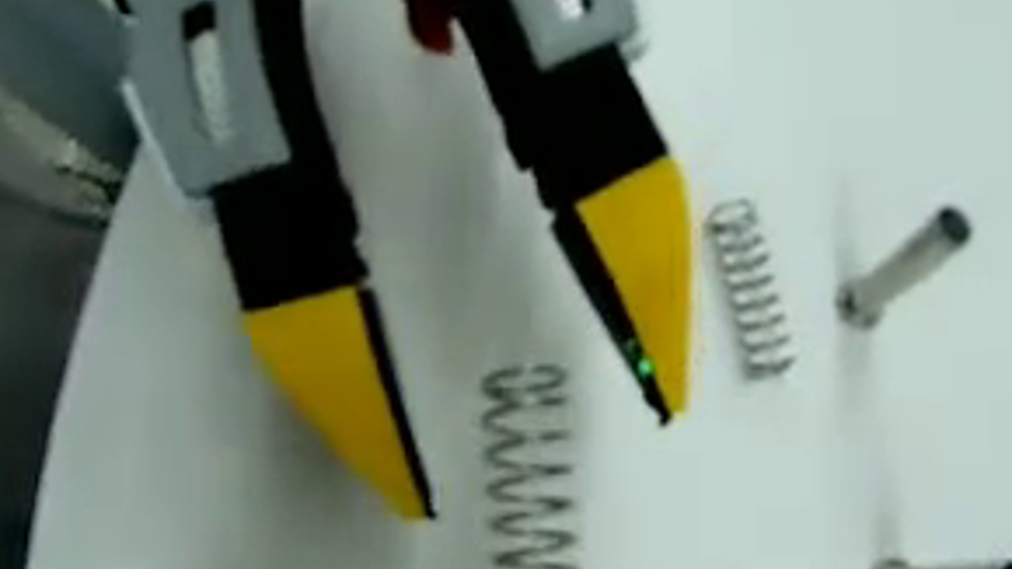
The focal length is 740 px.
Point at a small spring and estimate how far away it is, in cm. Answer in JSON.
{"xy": [734, 225], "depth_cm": 21.3}
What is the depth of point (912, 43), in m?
0.262
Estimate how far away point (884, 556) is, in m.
0.183
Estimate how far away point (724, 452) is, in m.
0.194
